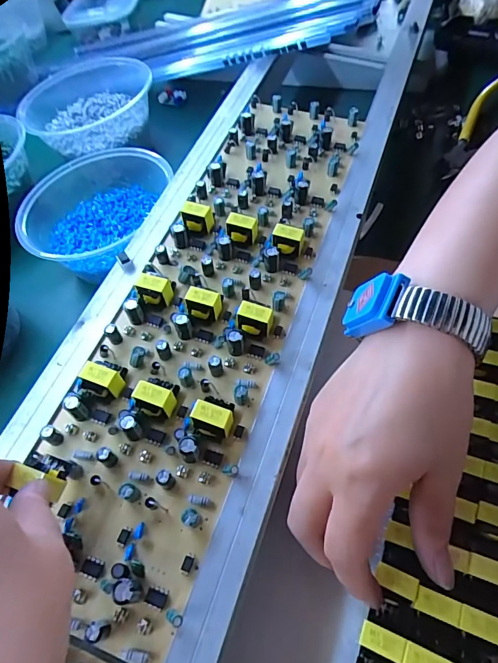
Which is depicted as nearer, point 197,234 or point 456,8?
point 197,234

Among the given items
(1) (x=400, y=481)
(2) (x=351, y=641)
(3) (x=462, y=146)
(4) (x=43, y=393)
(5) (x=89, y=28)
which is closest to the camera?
(1) (x=400, y=481)

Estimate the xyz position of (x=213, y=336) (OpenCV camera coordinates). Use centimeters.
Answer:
(-2.2, 0.3, 26.9)

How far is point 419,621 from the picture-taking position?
210 mm

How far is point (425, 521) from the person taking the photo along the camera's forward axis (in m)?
0.20

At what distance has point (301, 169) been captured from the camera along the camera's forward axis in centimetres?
35.0

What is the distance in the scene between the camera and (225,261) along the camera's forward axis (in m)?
0.30

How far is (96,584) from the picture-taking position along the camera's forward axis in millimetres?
204

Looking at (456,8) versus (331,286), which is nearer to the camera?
(331,286)

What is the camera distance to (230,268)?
0.30m

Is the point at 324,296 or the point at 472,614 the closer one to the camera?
the point at 472,614

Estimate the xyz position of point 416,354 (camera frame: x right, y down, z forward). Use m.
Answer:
(0.075, 0.010, 0.192)

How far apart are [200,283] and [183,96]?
1.339 feet

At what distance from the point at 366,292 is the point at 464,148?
0.28 meters

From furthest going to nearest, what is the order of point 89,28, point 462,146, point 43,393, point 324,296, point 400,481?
point 89,28
point 462,146
point 324,296
point 43,393
point 400,481

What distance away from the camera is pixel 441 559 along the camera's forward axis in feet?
0.66

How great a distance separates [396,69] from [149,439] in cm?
42.1

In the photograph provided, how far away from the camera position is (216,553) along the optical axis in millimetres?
208

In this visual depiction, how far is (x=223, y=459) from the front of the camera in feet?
0.76

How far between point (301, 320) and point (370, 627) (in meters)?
0.17

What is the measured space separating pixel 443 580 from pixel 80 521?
17.9 cm

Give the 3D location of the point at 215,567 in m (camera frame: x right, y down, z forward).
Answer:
(-0.016, 0.113, 0.205)

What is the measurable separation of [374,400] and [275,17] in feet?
1.41
